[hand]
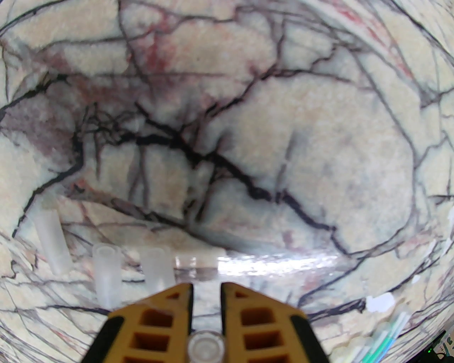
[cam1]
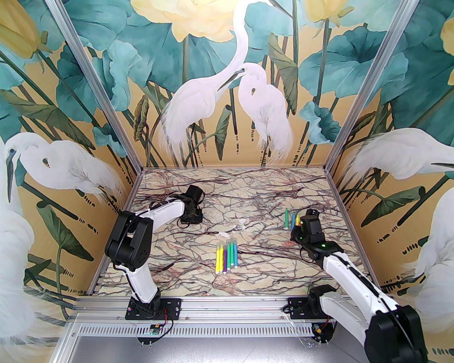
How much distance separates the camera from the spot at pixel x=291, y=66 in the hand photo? 0.095 meters or so.
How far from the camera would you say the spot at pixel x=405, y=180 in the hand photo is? About 0.105 meters.
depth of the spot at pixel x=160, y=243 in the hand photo It's about 0.112 meters away.
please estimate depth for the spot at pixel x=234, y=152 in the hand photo Close to 0.103 meters.
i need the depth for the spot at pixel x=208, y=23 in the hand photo It's 0.092 meters away.
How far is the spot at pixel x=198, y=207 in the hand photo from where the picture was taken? Somewhere near 0.108 meters.
